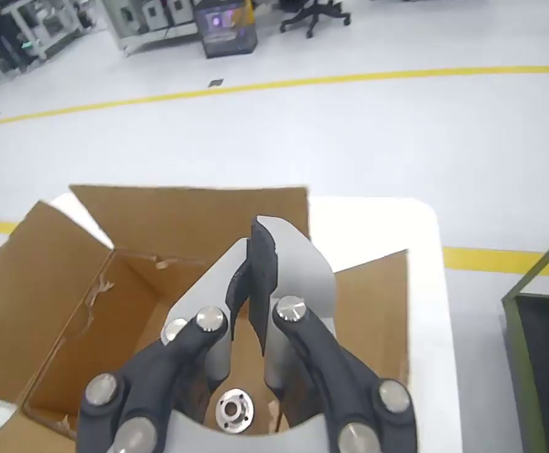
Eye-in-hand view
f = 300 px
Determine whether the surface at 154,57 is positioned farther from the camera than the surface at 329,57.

yes

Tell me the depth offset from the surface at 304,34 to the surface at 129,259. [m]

-2.41 metres

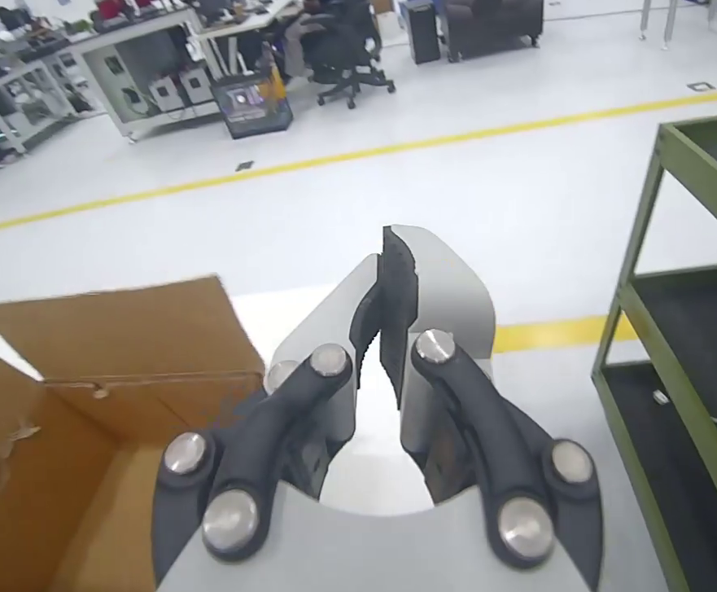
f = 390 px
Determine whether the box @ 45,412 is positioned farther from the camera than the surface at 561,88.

no

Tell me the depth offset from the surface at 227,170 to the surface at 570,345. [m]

-1.49 metres

